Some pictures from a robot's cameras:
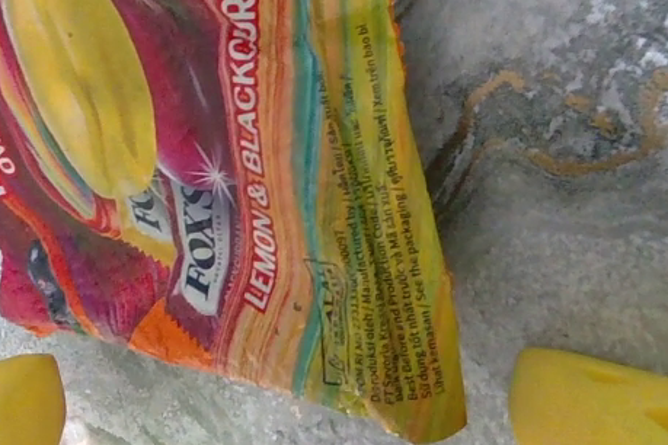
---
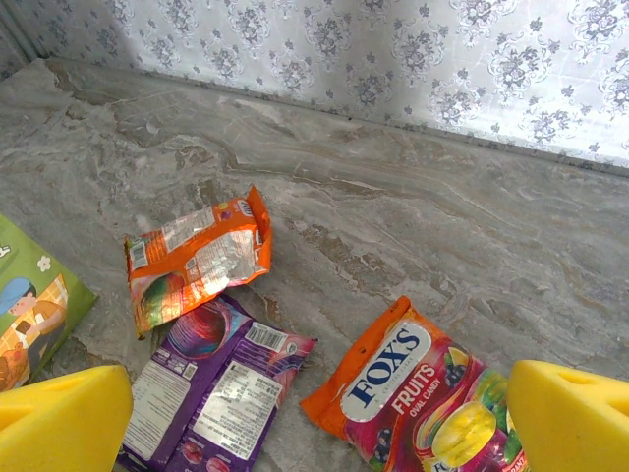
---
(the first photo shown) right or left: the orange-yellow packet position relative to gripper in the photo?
Left.
